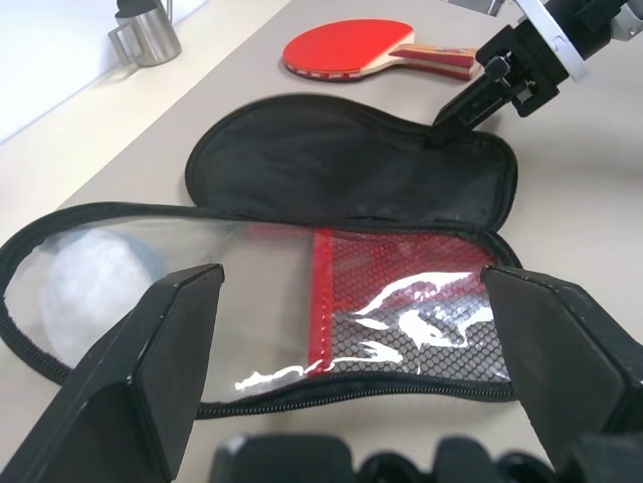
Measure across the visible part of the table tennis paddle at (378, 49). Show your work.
Physical size ≈ 22.2 cm
Edge pixels: (283, 50), (471, 49)
Size in pixels = √((471 − 283)² + (50 − 49)²) = 188 px
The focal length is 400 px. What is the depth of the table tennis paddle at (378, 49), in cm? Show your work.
Depth = focal length × physical size / size in pixels = 400 × 22.2 / 188 = 47.2 cm
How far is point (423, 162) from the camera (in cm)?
31.5
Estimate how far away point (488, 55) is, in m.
0.268
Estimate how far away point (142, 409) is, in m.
0.060
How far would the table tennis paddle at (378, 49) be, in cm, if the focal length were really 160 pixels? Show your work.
Depth = focal length × physical size / size in pixels = 160 × 22.2 / 188 = 18.9 cm
